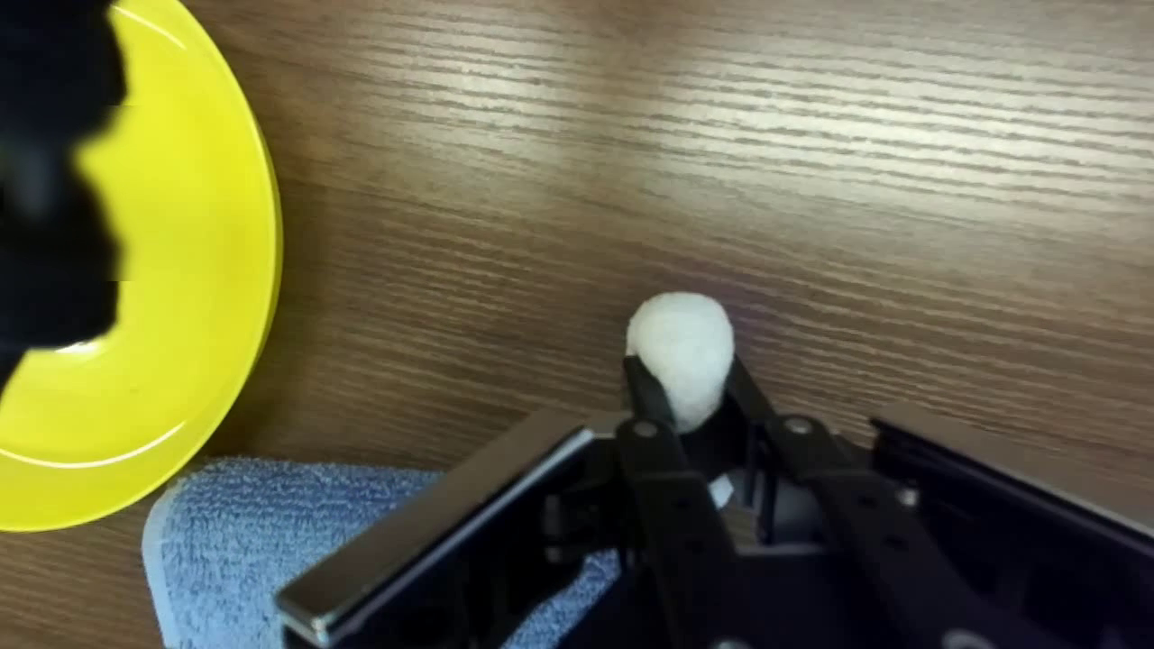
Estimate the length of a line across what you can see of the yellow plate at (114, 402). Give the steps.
True size ~ 15.3 cm
Edge pixels: (88, 520), (222, 59)
Size in the image = sqrt((222 - 88)**2 + (520 - 59)**2) = 480 px
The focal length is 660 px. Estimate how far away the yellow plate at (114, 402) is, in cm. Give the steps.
Distance = focal length * true size / size in the image = 660 * 15.3 / 480 = 21.0 cm
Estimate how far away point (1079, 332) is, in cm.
18.8
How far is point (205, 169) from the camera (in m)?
0.216
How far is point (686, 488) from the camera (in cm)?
10.4
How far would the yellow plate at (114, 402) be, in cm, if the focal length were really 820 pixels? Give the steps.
Distance = focal length * true size / size in the image = 820 * 15.3 / 480 = 26.1 cm
